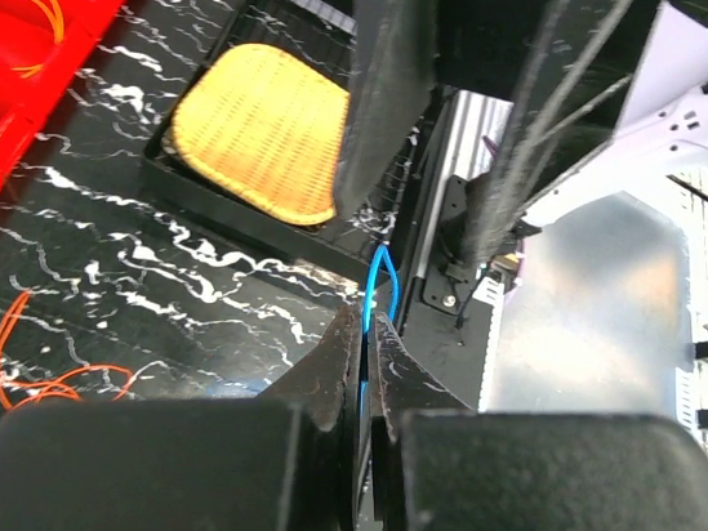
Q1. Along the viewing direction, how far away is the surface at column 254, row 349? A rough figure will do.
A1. 0.53 m

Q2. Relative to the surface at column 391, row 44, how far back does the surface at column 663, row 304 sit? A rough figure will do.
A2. 0.66 m

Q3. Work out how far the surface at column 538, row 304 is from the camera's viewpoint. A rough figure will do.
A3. 0.70 m

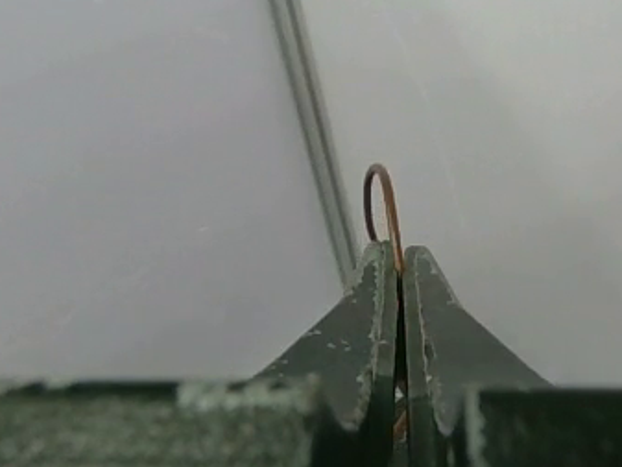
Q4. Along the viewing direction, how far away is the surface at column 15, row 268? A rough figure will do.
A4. 0.81 m

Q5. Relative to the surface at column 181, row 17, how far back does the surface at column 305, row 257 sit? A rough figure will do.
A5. 0.23 m

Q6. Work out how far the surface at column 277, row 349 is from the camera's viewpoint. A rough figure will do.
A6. 1.09 m

